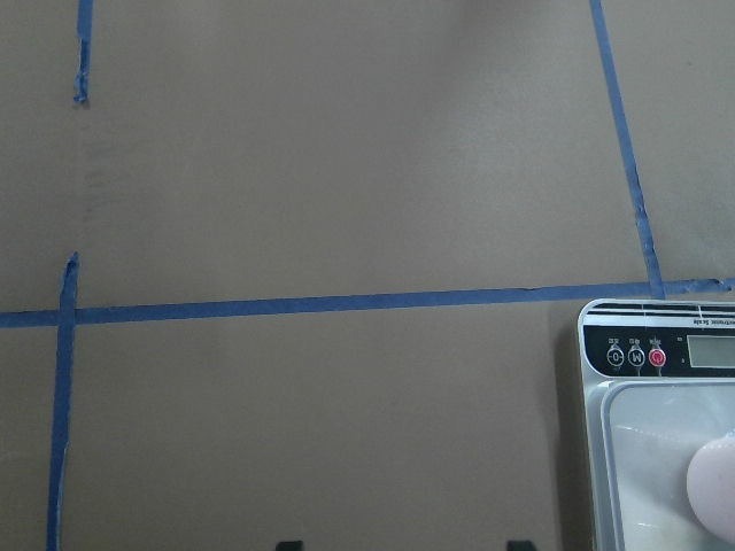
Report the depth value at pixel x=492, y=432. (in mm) Approximately 348 millimetres.
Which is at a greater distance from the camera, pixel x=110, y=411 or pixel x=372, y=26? Pixel x=372, y=26.
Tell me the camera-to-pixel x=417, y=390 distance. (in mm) Approximately 349 millimetres.
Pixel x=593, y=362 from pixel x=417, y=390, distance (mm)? Approximately 115 millimetres.
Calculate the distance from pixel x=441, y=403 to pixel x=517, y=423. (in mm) Approximately 52 millimetres.
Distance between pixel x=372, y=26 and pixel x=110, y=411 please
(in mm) Approximately 329 millimetres.
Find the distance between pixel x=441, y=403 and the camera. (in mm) Approximately 349 millimetres.
